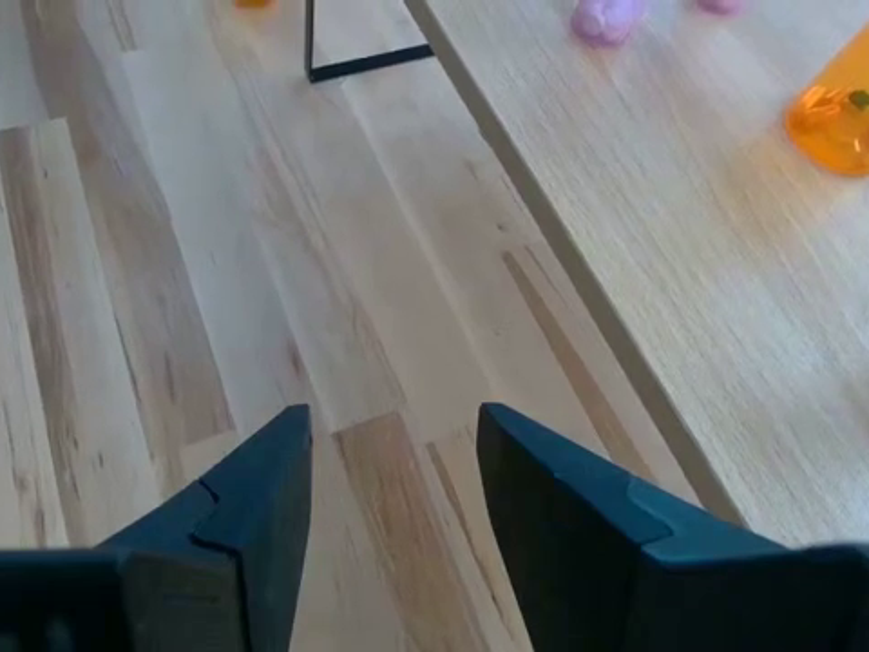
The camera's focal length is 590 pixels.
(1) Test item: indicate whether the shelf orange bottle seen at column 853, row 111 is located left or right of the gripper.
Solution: Right
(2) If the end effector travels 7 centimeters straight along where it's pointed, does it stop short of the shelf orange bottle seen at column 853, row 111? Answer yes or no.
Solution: Yes
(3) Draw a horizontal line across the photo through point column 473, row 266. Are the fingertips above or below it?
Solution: Below
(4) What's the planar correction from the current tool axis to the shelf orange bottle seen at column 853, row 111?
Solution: Right by 16.5 centimeters, up by 5.5 centimeters
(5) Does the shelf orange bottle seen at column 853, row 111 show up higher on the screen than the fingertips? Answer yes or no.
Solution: Yes
